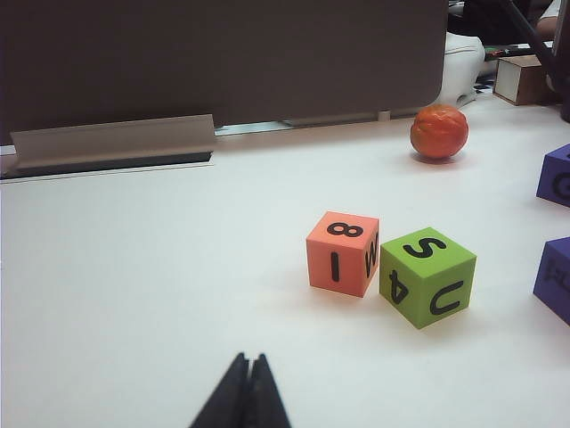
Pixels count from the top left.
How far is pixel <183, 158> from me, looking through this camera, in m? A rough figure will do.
about 0.69 m
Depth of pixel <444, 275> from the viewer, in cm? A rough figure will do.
about 29 cm
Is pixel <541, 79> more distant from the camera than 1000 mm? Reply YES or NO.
NO
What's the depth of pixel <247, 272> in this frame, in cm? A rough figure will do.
about 39 cm
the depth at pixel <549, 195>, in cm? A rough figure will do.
about 46 cm
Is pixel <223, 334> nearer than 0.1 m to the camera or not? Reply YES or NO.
NO
